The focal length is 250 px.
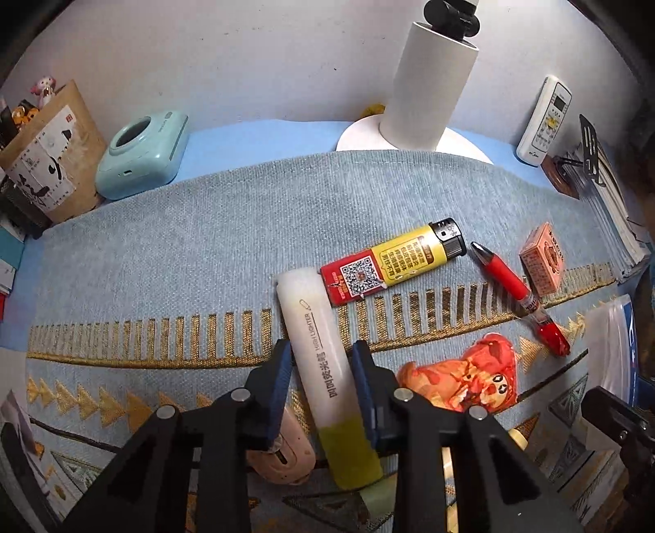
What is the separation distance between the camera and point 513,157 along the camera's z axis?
0.704ft

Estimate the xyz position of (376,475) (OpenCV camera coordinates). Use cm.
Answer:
(2.6, 9.3, 9.3)

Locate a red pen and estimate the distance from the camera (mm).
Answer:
(516, 295), 127 mm

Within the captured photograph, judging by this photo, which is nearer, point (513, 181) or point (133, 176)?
point (133, 176)

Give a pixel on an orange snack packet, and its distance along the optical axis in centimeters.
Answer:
(463, 377), 11.4 centimeters

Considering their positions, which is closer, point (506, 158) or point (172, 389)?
point (172, 389)

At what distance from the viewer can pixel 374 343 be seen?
131 mm

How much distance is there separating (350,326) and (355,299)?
0.59 inches

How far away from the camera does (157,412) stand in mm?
62

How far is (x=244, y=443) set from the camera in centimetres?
6.3

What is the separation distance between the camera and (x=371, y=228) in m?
0.141

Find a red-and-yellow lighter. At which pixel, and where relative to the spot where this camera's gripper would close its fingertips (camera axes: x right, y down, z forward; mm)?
(393, 263), offset (37, -44, -6)

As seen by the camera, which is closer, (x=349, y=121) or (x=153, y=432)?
(x=153, y=432)

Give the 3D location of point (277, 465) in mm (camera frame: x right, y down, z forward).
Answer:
(-21, 89, 97)

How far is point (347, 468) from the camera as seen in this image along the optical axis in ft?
0.310

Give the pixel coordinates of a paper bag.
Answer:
[45, 152]

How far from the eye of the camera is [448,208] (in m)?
0.147

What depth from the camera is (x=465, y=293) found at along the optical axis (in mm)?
137

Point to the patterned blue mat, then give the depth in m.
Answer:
(205, 254), 0.143 m

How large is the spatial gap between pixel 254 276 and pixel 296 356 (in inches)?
2.05

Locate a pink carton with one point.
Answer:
(545,258)

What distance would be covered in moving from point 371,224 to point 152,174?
162mm

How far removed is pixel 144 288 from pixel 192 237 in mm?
47
